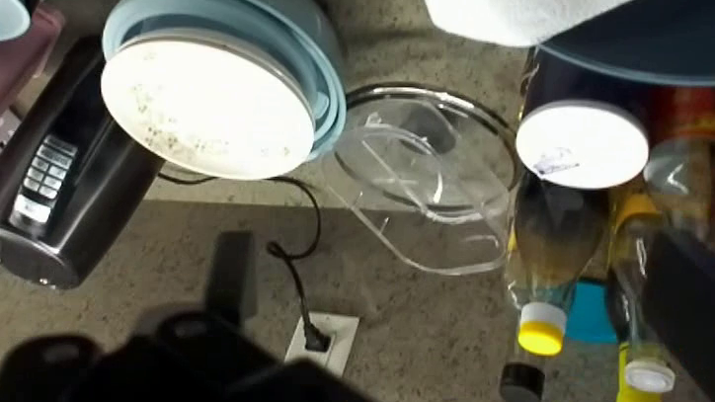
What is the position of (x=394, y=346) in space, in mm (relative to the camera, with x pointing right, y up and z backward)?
(41, -162, -816)

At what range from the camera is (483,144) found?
0.651 m

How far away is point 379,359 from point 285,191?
0.237 metres

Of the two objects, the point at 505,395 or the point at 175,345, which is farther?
the point at 505,395

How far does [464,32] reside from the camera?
456 millimetres

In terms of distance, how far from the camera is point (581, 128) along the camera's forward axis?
48.4 centimetres

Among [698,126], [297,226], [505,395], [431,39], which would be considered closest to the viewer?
[698,126]

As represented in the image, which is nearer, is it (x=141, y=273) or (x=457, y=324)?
(x=457, y=324)

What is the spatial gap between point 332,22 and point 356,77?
0.227 ft

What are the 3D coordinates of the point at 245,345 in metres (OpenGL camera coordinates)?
(-0.017, -0.022, -0.112)

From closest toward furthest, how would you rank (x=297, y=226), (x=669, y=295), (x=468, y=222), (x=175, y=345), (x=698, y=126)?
(x=175, y=345)
(x=669, y=295)
(x=698, y=126)
(x=468, y=222)
(x=297, y=226)

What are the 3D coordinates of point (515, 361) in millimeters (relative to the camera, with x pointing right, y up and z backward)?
(118, -121, -556)

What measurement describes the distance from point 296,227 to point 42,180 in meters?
0.375

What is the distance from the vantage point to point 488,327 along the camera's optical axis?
2.627ft

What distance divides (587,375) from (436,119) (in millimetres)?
317

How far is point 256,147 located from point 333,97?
0.078 meters

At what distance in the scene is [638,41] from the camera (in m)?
0.459

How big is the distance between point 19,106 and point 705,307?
83.6cm

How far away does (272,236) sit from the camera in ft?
3.055

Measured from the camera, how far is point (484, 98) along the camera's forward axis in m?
0.677

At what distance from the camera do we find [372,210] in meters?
0.859

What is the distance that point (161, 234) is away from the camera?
0.974 meters
